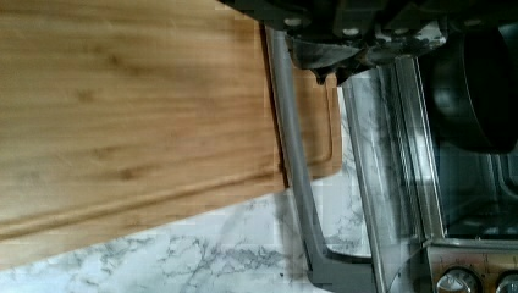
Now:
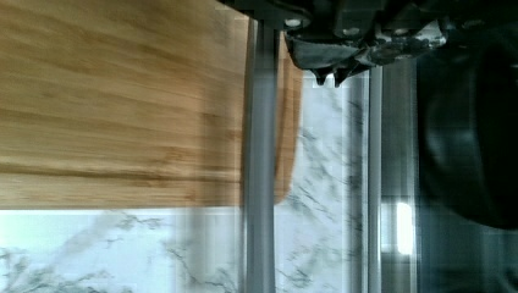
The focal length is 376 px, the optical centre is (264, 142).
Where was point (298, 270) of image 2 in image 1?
[355, 213]
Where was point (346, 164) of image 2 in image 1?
[377, 129]
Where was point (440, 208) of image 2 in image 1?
[449, 147]
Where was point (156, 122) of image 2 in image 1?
[259, 140]
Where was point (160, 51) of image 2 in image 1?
[251, 93]
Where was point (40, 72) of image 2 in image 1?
[197, 129]
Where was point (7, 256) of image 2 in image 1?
[198, 240]
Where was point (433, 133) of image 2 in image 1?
[437, 96]
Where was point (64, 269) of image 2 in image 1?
[226, 241]
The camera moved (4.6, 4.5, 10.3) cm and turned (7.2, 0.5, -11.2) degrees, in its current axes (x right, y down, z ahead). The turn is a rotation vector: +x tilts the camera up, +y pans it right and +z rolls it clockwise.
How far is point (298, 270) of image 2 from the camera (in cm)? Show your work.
In image 1: (355, 213)
Lens distortion: small
With the camera's turn undone = (355, 213) rotated by (-7.2, -0.5, 11.2) degrees = (334, 280)
Shift in x = 334 - 298 = 36 px
Pixels from centre = 334 - 264 = 70 px
Depth = (focal length * move right - pixels from centre * move ahead) / shift = (376 * 4.6 - 70 * 10.3) / 36 = (1729.6 - 721) / 36 = 1008.6 / 36 = 28.0 cm
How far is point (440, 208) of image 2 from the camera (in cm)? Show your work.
In image 1: (449, 147)
Lens distortion: small
With the camera's turn undone = (449, 147) rotated by (-7.2, -0.5, 11.2) degrees = (439, 230)
Shift in y = 230 - 208 = 22 px
Pixels from centre = 230 - 142 = 88 px
Depth = (focal length * move down - pixels from centre * move ahead) / shift = (376 * 4.5 - 88 * 10.3) / 22 = (1692 - 906.4) / 22 = 785.6 / 22 = 35.7 cm
